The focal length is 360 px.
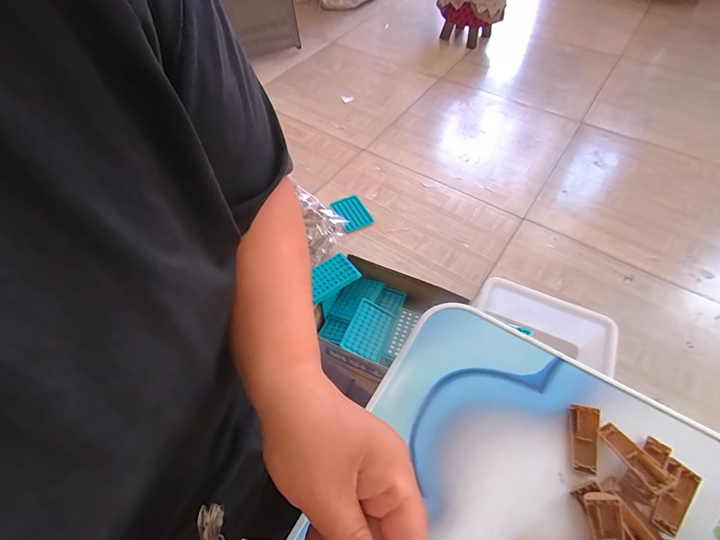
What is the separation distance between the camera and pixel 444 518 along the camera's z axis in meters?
0.253

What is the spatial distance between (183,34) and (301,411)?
0.654ft

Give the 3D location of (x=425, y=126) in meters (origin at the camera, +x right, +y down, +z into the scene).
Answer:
(0.256, -0.558, 1.387)

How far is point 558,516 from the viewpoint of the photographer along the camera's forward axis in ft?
0.841

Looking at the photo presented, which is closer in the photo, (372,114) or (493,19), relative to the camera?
(372,114)

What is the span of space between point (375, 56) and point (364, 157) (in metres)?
0.777

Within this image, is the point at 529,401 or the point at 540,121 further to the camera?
the point at 540,121

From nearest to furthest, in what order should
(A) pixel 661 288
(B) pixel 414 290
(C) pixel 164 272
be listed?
(C) pixel 164 272
(B) pixel 414 290
(A) pixel 661 288

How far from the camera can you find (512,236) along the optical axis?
106.6 cm

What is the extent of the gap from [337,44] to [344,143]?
2.490 ft

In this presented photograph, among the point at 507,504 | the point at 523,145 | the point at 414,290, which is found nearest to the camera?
the point at 507,504

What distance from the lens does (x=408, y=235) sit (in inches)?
42.47

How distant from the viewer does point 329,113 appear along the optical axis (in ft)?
4.833

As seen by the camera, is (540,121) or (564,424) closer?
(564,424)

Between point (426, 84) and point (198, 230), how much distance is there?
1.663 meters

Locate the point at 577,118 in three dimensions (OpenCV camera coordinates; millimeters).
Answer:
(853, -596, 1401)

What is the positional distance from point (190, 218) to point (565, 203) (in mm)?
1263

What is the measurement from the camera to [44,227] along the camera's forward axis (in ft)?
0.459

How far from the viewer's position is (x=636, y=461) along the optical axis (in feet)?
0.864

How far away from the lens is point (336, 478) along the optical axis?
176 mm

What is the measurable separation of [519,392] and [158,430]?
0.879 ft

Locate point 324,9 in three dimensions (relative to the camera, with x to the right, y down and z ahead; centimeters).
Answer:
(-19.5, -142.6, 195.8)

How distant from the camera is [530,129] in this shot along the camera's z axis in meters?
1.373
